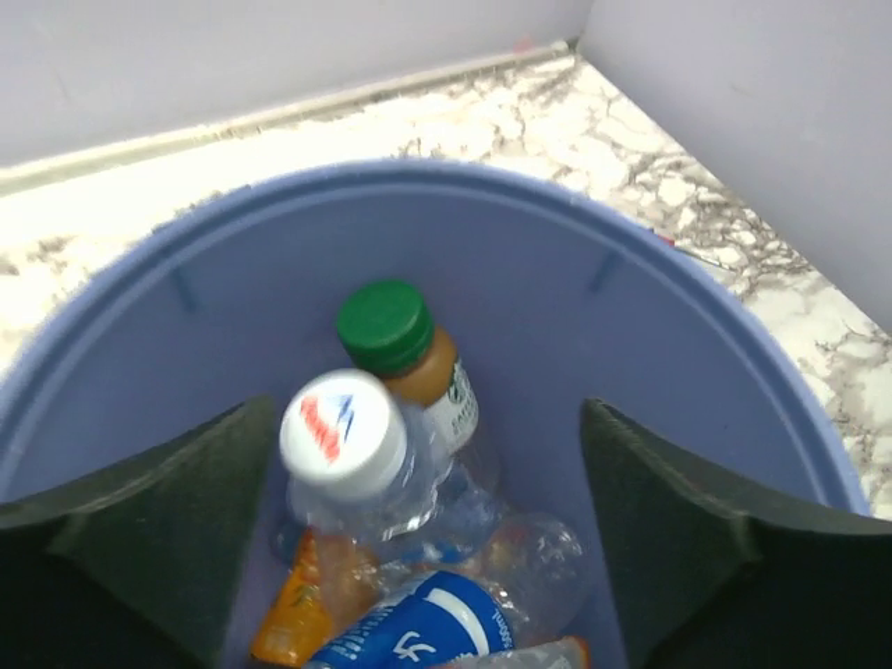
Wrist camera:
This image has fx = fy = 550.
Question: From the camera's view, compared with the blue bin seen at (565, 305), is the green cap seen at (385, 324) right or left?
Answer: left

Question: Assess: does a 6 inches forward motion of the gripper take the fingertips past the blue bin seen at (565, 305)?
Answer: yes

